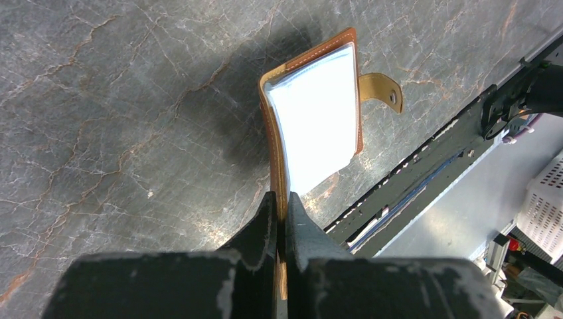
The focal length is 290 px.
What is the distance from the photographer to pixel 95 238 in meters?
0.180

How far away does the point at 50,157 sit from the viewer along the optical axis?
149mm

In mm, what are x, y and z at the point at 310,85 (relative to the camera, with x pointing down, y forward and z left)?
(-44, 167, -14)

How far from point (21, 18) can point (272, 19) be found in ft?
0.398

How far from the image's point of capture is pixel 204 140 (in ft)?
0.624

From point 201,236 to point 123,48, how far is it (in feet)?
0.466

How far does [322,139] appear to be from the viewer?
0.197 metres

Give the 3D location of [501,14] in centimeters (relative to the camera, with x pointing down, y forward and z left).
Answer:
(-15.7, 30.6, -23.2)

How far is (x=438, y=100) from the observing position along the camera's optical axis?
0.315 m

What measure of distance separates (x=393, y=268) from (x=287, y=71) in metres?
0.145

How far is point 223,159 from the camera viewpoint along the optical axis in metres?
0.204

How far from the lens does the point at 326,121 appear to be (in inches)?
7.45

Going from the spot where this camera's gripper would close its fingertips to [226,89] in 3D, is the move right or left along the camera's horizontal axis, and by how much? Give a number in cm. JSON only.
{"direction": "left", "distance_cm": 3.6}

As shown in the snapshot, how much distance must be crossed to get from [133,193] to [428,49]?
0.277 metres

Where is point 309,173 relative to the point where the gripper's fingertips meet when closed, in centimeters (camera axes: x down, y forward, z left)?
(-1.0, 5.7, -1.9)

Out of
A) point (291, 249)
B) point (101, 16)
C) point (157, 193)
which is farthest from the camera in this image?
point (157, 193)

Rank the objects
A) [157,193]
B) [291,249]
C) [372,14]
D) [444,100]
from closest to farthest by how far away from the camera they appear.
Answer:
[291,249], [157,193], [372,14], [444,100]

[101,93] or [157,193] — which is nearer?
[101,93]

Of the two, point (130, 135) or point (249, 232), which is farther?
point (130, 135)

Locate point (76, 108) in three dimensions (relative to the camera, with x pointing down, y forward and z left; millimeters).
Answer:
(-26, 145, 107)

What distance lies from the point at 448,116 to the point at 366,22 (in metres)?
0.191

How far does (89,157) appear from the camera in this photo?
158mm

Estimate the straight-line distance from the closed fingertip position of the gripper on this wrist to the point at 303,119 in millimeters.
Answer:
53

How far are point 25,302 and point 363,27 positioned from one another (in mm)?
292

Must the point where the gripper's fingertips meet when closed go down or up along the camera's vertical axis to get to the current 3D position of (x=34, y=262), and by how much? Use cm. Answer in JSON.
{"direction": "down", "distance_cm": 4.1}

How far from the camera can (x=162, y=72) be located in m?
0.159

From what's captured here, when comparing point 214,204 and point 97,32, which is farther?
point 214,204
